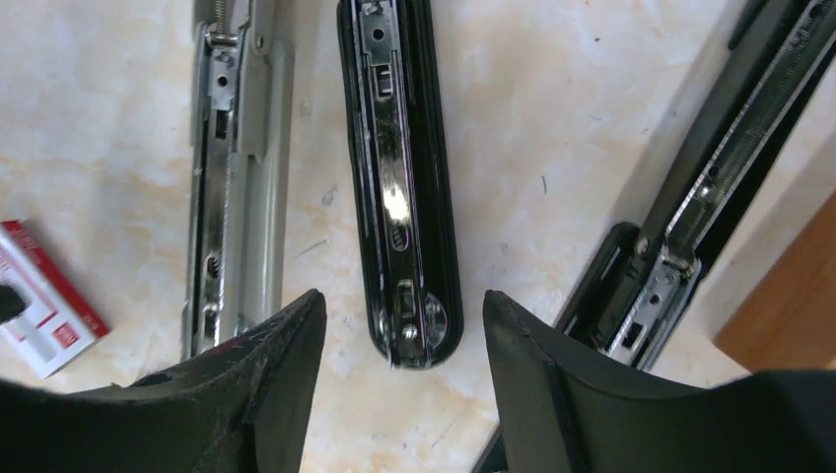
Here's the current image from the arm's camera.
Relative to the jaws, the side-to-side position of the box at <59, 327> is 16.4 cm left.
Along where the gripper points, the separation between its tips and the box at <59, 327> is 1.6 cm.
